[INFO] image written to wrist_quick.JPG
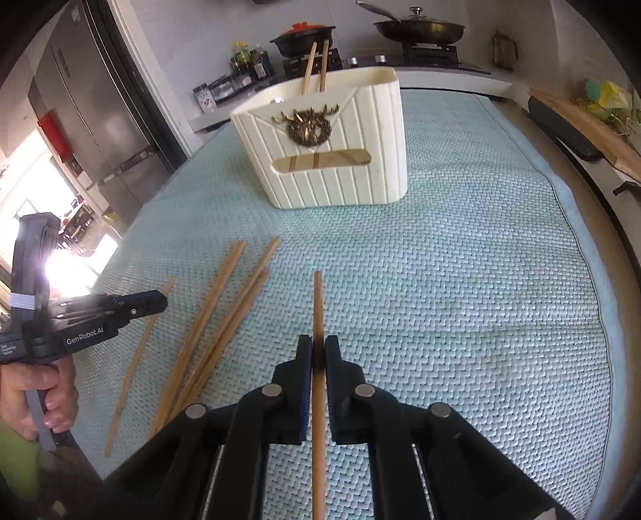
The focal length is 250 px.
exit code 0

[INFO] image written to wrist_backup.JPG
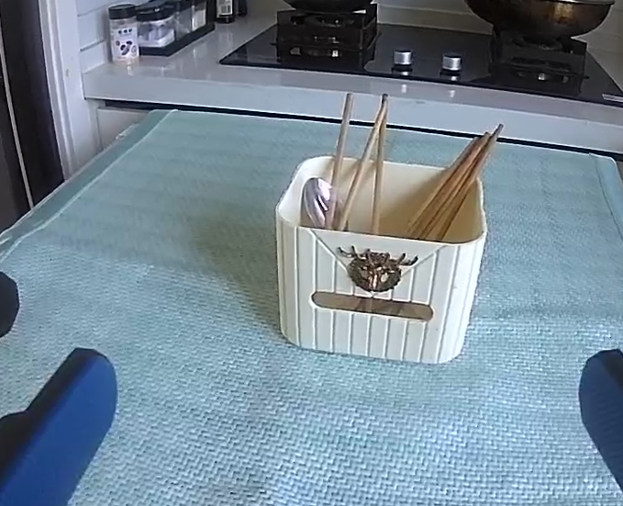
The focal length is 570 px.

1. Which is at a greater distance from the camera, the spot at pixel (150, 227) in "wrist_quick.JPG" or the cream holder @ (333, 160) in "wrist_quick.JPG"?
The spot at pixel (150, 227) in "wrist_quick.JPG".
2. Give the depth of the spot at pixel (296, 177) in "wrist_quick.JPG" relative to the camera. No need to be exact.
23 cm.
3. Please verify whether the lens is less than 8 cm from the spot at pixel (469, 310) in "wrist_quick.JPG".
No.
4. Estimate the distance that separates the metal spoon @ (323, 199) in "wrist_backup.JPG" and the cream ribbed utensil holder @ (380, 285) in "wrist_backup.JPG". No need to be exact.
12 cm.
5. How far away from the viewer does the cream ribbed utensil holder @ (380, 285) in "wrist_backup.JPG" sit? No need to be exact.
43 cm.
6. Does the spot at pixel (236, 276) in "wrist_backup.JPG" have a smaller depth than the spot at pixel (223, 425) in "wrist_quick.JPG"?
No.
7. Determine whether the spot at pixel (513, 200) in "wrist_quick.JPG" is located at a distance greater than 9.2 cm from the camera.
Yes.
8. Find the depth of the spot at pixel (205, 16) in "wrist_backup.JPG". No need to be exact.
121 cm.
